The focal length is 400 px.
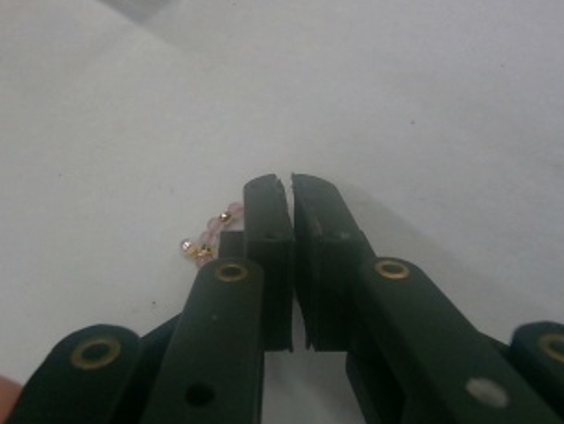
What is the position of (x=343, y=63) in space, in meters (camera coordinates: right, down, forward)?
(0.020, -0.049, 0.134)

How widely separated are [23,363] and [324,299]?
86 mm

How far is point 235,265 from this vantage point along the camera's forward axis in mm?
74

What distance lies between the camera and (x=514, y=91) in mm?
121

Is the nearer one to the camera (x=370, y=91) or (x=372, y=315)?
(x=372, y=315)

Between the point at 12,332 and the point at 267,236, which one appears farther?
the point at 12,332

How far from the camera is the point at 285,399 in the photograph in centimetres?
9.3

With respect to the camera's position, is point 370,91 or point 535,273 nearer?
point 535,273

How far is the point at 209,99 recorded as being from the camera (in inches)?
5.36

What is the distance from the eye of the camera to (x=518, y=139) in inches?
4.48

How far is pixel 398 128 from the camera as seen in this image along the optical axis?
12.1 cm

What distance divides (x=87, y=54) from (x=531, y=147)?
0.158 meters

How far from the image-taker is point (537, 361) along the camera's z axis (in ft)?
0.187

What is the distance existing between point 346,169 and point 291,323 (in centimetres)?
5.3

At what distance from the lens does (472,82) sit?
12.4 cm

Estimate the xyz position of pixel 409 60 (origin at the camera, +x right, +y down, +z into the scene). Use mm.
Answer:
(41, -49, 131)

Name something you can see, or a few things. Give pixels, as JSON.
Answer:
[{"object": "small bead bracelet", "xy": [208, 237]}]
